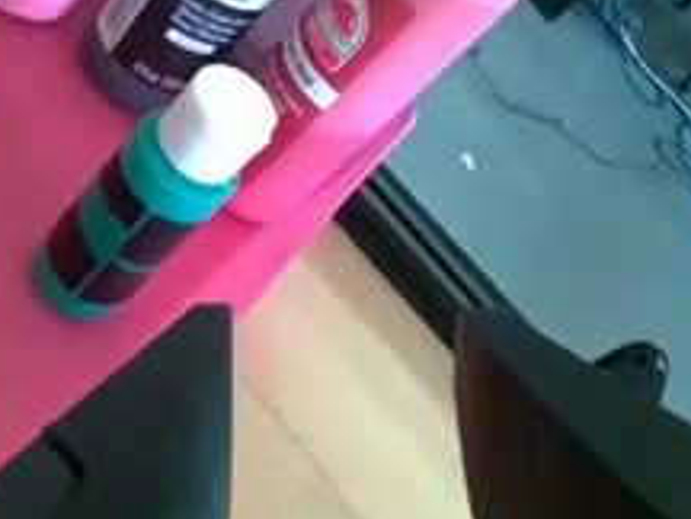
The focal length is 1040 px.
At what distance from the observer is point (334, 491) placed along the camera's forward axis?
1.210 feet

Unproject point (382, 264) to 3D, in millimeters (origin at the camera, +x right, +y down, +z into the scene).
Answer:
(14, 1, 444)

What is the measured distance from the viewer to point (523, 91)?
2.47 metres

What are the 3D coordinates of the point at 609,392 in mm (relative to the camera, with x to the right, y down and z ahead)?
(21, 11, 87)

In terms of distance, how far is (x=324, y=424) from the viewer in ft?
1.25

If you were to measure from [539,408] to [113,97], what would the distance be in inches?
13.17

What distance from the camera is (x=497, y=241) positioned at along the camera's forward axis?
206.6cm

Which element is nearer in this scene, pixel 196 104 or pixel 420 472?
pixel 196 104

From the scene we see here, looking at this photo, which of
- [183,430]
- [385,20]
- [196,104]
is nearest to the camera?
[183,430]

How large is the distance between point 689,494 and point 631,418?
0.01 m

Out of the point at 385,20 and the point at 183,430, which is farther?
the point at 385,20

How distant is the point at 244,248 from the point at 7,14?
0.13 m

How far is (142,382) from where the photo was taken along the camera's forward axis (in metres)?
0.09

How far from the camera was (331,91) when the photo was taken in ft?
1.16

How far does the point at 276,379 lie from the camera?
0.38 m

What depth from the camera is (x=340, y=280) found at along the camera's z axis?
428 millimetres

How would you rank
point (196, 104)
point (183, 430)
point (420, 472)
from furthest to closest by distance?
point (420, 472) > point (196, 104) > point (183, 430)

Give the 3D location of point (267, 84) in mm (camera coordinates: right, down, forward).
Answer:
(-29, -63, 370)

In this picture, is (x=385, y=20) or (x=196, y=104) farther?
(x=385, y=20)

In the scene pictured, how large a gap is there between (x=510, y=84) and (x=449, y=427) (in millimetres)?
2117

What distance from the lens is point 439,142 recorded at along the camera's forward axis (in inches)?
83.98

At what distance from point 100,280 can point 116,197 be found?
0.03 meters

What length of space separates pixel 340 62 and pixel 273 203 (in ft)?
0.23
